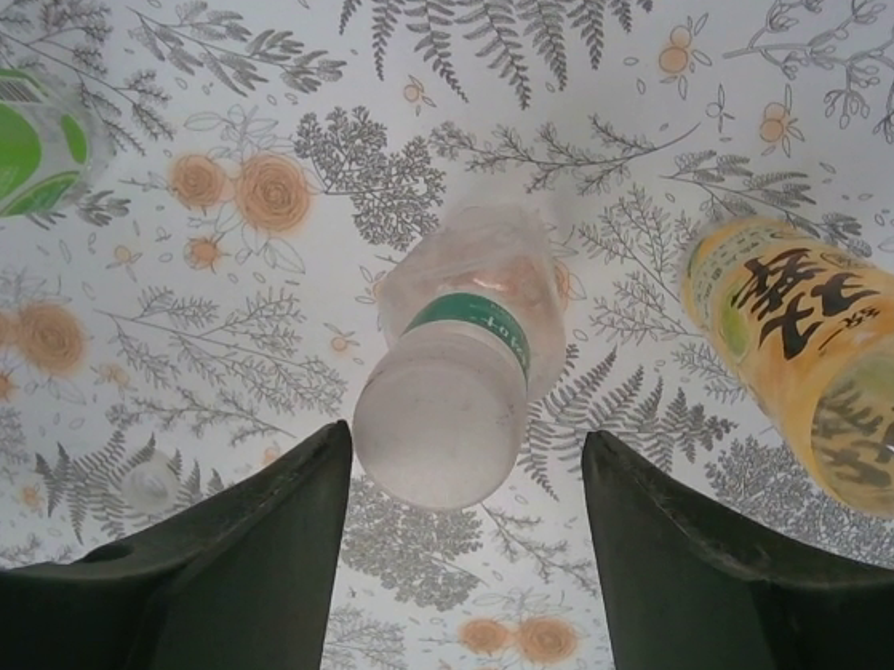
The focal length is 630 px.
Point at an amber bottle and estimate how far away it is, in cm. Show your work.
Position in the image: (806, 352)
Edges: (808, 471), (887, 271)
Size in the image = √((887 − 808)² + (471 − 271)²) = 215 px
Real size ≈ 6.4 cm
Distance from the camera = focal length × real size ÷ size in the image = 630 × 6.4 ÷ 215 = 18.8 cm
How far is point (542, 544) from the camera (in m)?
0.392
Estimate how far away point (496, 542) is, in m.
0.395
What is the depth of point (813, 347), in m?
0.175
